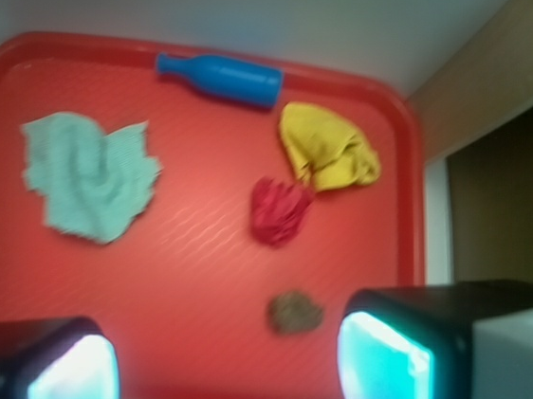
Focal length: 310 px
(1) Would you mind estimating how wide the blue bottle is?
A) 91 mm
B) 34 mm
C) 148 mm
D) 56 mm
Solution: B) 34 mm
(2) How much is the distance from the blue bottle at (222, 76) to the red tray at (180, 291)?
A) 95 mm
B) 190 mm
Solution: B) 190 mm
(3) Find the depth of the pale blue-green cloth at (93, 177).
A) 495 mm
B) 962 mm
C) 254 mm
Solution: C) 254 mm
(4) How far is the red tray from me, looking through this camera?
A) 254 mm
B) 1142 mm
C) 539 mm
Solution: A) 254 mm
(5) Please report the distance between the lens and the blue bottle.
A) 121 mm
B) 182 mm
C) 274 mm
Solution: C) 274 mm
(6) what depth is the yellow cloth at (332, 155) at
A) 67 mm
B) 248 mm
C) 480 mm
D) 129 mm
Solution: B) 248 mm
